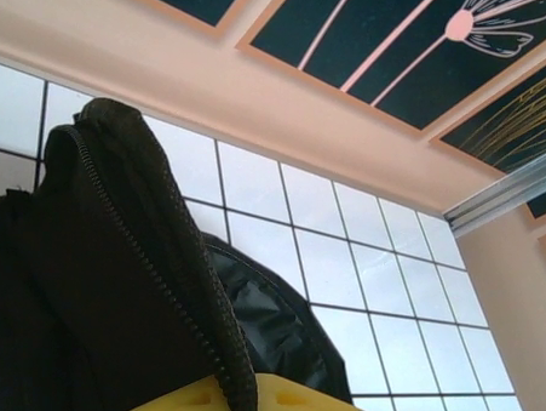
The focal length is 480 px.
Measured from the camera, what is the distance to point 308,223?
0.610 m

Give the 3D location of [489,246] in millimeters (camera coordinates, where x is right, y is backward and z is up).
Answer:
(387, -887, -75)

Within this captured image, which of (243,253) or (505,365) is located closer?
(243,253)

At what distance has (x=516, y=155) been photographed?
0.806m

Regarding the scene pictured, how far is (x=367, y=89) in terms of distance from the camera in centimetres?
60.7

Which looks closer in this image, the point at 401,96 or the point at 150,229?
the point at 150,229

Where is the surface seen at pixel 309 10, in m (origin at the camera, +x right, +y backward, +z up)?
(0.036, -0.492, 0.196)

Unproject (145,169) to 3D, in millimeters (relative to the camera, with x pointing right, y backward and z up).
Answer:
(-26, -98, 7)

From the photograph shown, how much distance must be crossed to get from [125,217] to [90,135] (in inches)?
1.00

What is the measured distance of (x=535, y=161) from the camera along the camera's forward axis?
2.714 ft

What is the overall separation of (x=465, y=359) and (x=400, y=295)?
5.45 inches

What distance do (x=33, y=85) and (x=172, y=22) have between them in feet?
0.485

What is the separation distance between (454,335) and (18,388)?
1.940 ft

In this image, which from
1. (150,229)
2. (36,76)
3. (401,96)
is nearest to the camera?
(150,229)

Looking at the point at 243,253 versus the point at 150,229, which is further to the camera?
the point at 243,253

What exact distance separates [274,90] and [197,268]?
0.513 m

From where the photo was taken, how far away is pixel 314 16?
50.1 cm

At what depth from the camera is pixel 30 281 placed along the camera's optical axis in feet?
1.070

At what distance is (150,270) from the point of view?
0.092 metres

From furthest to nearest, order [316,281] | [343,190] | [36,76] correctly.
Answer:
[343,190], [316,281], [36,76]

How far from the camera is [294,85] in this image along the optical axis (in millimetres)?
575

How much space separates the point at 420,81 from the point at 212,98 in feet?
0.850

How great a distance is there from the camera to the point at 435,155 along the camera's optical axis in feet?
2.492
